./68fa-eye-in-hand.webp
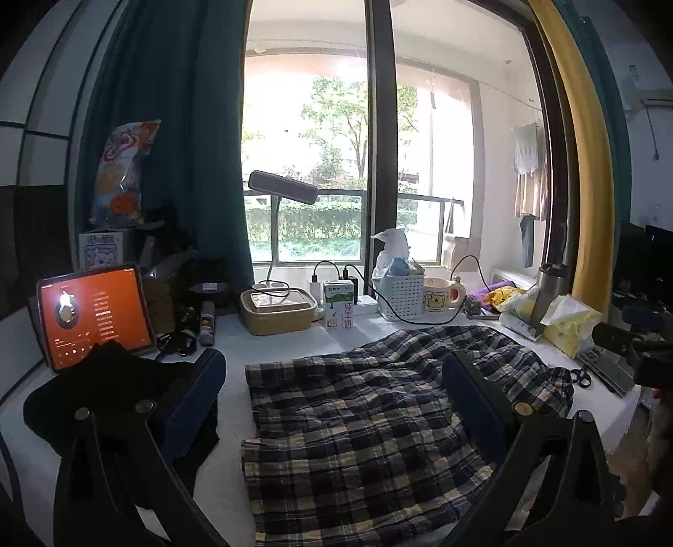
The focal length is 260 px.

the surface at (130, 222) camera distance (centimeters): 46.8
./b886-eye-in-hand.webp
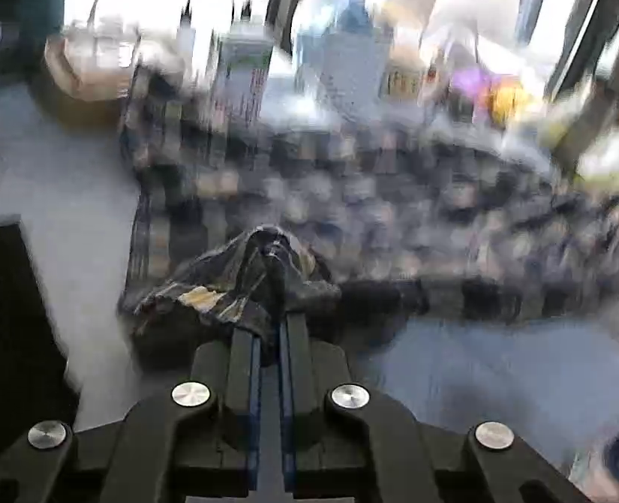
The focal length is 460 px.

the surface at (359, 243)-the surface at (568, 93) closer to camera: surface at (359, 243)
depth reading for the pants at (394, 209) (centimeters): 45.6
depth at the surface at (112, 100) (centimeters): 39.7
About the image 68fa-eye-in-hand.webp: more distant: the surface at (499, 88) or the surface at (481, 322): surface at (499, 88)
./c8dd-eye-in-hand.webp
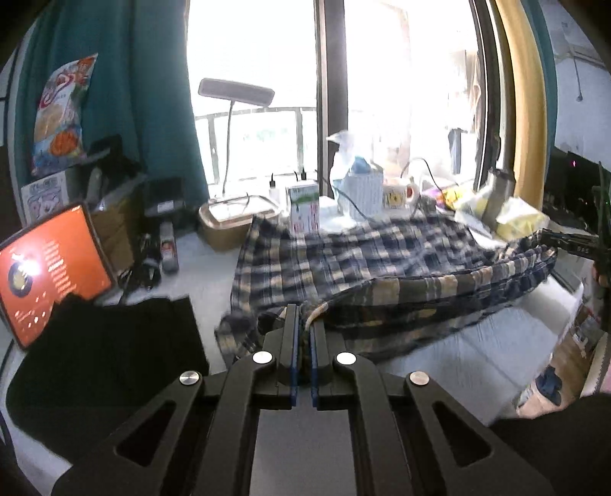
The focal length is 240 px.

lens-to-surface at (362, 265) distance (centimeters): 37.8
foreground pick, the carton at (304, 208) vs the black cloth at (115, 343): black cloth
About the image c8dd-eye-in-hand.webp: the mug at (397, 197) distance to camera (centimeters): 57.4
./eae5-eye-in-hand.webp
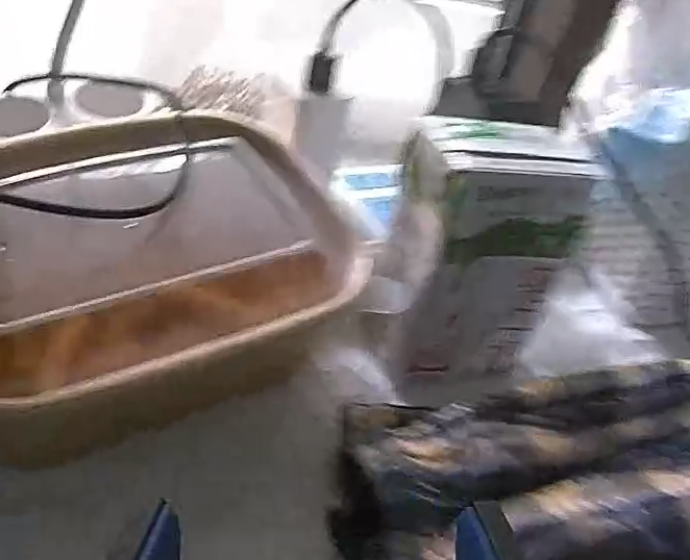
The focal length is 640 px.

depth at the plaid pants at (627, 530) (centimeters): 19.1
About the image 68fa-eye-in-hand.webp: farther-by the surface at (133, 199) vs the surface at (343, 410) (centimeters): 14.9
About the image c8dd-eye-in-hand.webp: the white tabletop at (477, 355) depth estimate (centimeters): 20.1
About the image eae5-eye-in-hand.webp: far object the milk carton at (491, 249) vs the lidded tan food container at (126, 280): milk carton
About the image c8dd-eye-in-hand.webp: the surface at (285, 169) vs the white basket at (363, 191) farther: surface at (285, 169)
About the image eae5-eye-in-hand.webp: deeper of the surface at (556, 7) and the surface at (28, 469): surface at (556, 7)
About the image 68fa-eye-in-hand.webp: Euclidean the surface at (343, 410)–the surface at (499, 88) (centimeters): 279.4
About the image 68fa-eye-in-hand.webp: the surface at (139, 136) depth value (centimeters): 45.9
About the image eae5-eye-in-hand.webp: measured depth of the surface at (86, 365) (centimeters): 17.8
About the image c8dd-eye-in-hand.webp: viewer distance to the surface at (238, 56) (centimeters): 144.6
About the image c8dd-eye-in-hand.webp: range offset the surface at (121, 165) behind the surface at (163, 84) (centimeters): 6.9
